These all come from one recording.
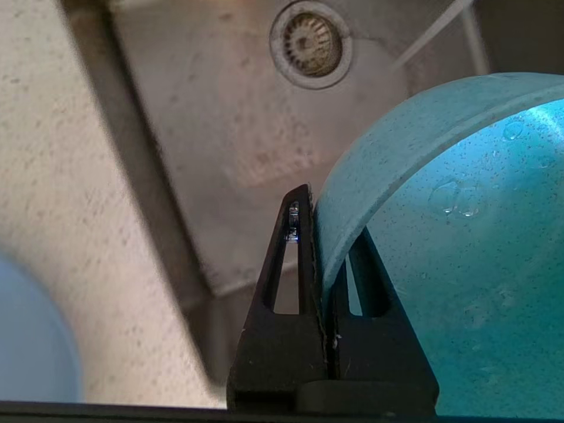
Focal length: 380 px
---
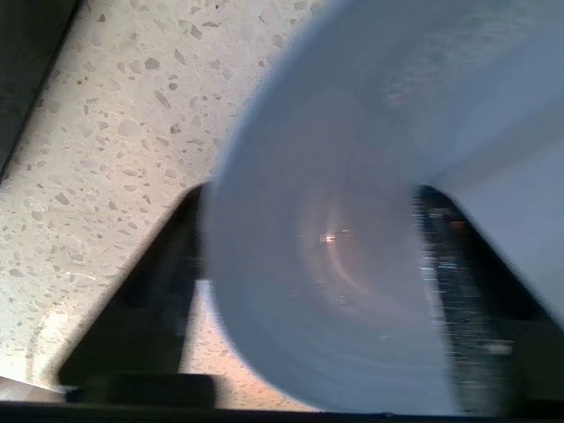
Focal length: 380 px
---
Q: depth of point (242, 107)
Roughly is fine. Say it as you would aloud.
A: twelve centimetres
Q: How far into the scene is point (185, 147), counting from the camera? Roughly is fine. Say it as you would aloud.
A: thirteen centimetres
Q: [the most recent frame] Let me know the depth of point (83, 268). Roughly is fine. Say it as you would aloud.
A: fifteen centimetres
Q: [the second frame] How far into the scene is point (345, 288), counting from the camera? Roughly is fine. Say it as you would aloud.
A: fifteen centimetres
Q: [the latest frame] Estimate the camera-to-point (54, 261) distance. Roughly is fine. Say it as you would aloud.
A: fifteen centimetres
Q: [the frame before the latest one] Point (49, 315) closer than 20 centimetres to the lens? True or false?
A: false
